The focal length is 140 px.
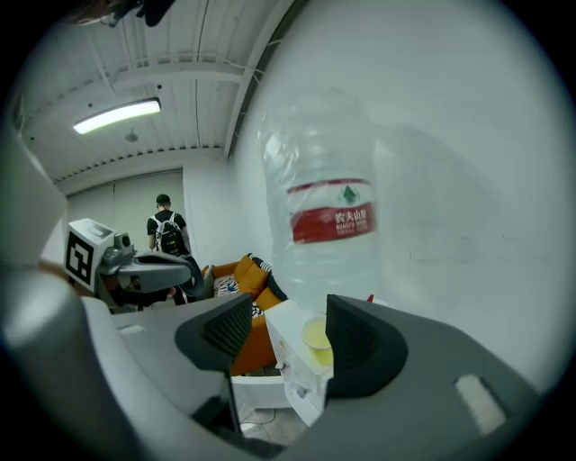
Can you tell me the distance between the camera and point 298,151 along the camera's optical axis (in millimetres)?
225

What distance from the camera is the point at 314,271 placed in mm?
241

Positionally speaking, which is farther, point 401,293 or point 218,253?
point 218,253

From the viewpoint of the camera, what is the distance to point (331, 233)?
22.3cm

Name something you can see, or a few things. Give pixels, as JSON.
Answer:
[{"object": "cup", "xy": [316, 341]}, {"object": "backpack", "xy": [167, 236]}]

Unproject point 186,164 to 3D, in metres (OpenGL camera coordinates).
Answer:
(-2.197, 1.363, -2.333)

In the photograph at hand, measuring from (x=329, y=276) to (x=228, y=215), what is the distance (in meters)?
2.817

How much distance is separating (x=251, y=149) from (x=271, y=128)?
1.612 m

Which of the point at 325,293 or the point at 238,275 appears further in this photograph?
the point at 238,275

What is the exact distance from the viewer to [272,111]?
245 mm

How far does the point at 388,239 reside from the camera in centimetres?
40.8

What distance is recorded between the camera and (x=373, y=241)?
248 mm

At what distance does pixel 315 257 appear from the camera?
0.769ft

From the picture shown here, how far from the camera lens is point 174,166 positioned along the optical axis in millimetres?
2227

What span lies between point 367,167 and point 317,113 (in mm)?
145

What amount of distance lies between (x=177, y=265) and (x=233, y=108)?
2177 millimetres

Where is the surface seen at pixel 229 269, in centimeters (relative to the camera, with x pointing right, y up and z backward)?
(-103.7, -70.4, -215.1)

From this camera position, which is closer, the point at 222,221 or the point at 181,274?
the point at 181,274
